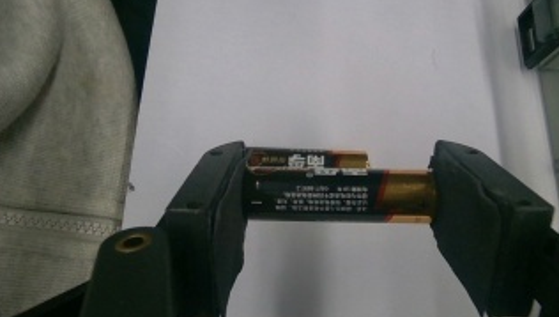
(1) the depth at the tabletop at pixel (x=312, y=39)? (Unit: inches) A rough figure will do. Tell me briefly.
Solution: Depth: 7 in.
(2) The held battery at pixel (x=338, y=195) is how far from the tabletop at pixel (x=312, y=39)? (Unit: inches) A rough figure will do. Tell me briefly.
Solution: 5 in or so.
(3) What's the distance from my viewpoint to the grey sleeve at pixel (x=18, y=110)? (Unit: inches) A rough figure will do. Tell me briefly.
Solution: Looks like 7 in.
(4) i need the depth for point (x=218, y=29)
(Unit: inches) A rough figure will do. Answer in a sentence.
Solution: I'd say 7 in.
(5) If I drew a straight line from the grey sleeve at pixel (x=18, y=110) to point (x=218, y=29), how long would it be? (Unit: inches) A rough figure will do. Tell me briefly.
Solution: Close to 4 in.
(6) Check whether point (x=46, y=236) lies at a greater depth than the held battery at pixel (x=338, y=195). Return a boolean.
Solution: True
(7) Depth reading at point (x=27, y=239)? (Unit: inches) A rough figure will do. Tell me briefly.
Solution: About 7 in from the camera.
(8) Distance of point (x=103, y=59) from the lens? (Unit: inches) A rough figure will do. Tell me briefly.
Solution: About 9 in from the camera.
